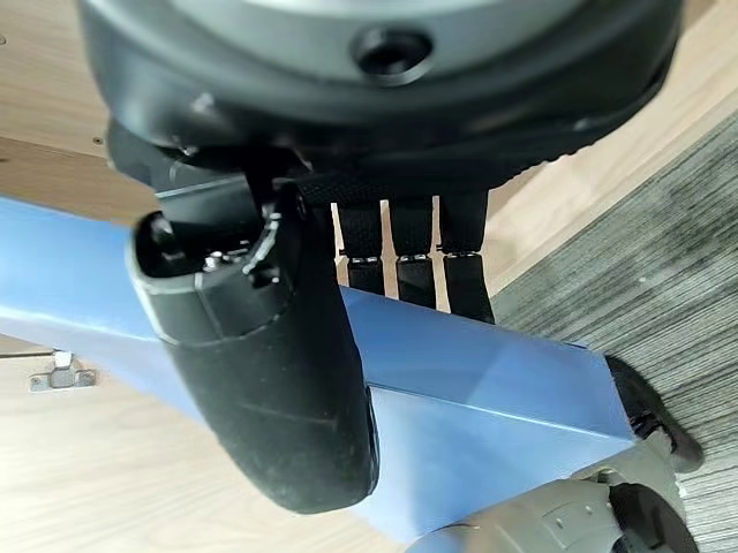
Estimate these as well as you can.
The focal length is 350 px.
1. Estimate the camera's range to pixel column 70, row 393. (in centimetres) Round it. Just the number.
38
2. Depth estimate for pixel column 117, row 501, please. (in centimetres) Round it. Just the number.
37
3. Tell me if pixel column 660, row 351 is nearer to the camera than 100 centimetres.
Yes
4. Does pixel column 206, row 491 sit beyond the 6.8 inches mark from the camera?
Yes
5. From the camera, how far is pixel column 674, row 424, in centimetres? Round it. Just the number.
50
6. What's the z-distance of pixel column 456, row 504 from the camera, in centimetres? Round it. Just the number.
18
